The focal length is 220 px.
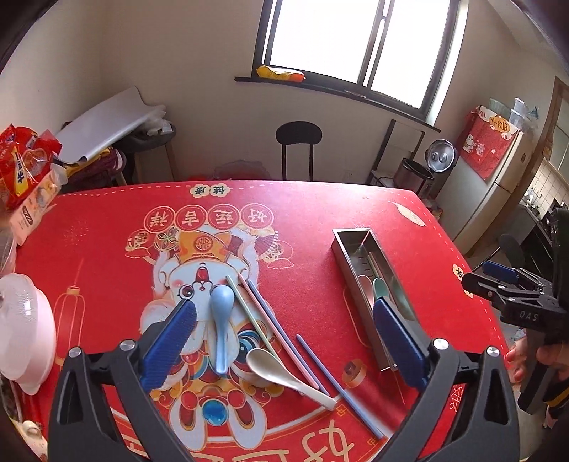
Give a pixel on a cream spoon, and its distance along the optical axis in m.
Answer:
(280, 369), 0.259 m

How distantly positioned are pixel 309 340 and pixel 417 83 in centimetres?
187.1

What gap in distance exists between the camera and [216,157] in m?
1.194

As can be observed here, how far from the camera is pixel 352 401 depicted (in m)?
0.237

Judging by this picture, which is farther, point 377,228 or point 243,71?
point 243,71

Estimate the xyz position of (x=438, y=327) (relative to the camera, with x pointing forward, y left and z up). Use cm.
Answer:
(34.3, -32.6, -19.1)

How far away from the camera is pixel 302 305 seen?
34.8cm

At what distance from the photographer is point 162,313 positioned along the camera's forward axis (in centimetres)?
29.0

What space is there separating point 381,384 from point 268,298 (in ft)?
0.787

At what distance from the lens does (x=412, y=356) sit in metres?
0.066

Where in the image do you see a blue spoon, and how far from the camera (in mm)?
[221,320], 293 mm

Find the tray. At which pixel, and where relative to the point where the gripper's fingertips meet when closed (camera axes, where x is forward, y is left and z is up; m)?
(355, 284), offset (0.230, -0.127, -0.049)

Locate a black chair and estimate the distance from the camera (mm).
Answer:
(298,138), 963 mm

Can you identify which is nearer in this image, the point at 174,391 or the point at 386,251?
the point at 174,391

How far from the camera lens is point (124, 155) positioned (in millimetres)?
689

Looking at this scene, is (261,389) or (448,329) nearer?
(261,389)

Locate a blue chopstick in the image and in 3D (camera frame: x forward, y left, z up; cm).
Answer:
(334, 376), at (27.0, -7.6, -20.7)

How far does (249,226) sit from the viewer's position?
45.5 centimetres

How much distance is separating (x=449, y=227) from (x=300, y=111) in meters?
1.598

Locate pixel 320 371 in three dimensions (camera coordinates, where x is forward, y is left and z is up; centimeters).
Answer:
(27.3, -5.5, -19.8)

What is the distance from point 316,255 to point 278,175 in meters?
1.059

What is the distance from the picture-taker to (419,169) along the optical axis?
1274 millimetres

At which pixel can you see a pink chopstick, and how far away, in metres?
(276, 333), 0.303 metres
